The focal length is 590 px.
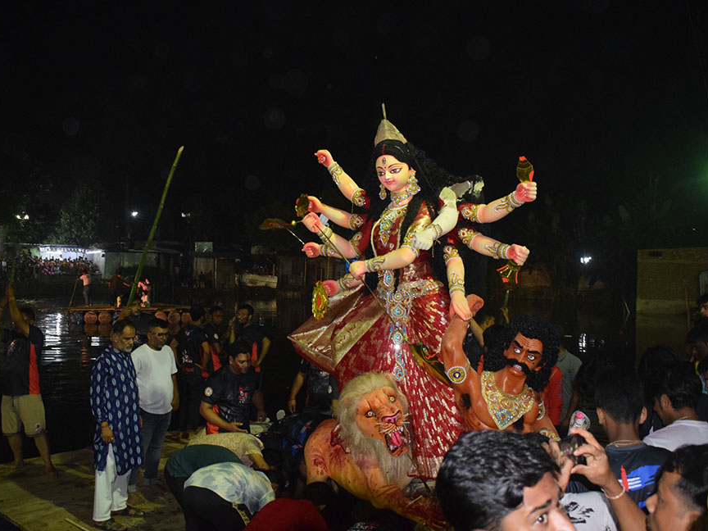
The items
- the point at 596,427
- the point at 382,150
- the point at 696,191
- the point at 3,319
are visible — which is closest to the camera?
the point at 382,150

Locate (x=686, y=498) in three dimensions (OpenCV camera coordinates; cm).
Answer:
(107, 75, 191)

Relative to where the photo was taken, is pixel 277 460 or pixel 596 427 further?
pixel 596 427

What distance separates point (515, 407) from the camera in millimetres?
3448

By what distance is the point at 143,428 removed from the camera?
5822 millimetres

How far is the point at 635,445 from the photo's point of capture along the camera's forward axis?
293 cm

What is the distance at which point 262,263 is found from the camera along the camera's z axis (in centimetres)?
4139

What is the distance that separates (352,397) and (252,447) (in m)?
1.39

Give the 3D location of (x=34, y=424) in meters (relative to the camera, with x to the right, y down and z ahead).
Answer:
(-3.31, 1.64, 6.01)

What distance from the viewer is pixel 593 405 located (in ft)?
30.6

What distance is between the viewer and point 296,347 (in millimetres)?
4768

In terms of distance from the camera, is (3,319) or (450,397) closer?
(450,397)

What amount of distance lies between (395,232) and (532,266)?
3610 centimetres

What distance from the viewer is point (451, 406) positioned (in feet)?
13.1

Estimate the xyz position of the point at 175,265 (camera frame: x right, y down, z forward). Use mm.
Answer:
(-12924, 30, 42308)

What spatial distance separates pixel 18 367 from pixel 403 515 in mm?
4588

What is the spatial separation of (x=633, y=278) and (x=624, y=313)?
213 inches

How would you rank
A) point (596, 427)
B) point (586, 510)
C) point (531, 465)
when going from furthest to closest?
point (596, 427) → point (586, 510) → point (531, 465)

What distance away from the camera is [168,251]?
3885 centimetres

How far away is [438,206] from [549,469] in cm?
284

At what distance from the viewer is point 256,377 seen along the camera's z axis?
638 centimetres

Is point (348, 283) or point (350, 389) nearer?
point (350, 389)

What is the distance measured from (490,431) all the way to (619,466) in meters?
1.48
